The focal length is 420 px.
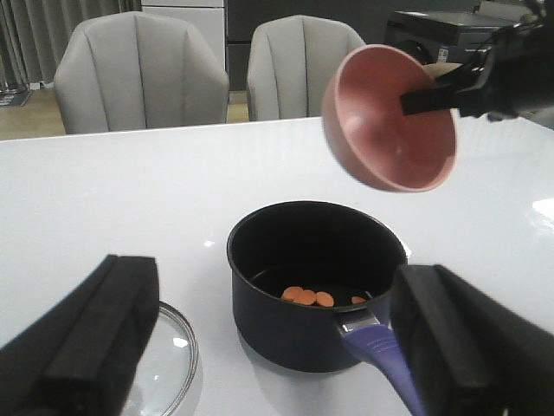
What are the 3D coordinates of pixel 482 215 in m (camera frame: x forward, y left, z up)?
(0.624, -0.299, -0.039)

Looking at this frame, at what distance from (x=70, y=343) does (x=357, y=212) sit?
15.47 inches

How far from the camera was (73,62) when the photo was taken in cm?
107.2

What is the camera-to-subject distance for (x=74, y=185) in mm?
649

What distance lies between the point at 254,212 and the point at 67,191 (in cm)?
34.4

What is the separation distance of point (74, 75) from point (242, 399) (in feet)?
3.193

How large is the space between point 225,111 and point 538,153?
2.575 ft

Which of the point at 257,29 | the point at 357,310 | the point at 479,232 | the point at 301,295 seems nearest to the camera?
the point at 357,310

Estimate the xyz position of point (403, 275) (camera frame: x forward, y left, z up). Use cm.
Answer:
(10.1, -3.0, -2.0)

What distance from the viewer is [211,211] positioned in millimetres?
604

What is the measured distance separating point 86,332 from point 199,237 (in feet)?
1.566

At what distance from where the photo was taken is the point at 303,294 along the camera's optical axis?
17.98 inches

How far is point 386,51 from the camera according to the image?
14.57 inches

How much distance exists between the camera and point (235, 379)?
14.68 inches

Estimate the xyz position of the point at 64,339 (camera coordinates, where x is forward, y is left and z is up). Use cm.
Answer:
(7.5, 3.8, -2.6)

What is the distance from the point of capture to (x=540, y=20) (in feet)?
1.071

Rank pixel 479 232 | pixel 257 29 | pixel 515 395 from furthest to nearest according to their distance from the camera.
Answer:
pixel 257 29 → pixel 479 232 → pixel 515 395

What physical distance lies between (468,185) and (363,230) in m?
0.346

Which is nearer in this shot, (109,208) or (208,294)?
(208,294)

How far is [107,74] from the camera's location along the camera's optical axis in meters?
1.152

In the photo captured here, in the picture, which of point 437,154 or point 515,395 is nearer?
point 515,395

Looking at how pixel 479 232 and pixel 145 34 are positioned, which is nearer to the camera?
pixel 479 232

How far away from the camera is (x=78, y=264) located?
0.495 meters
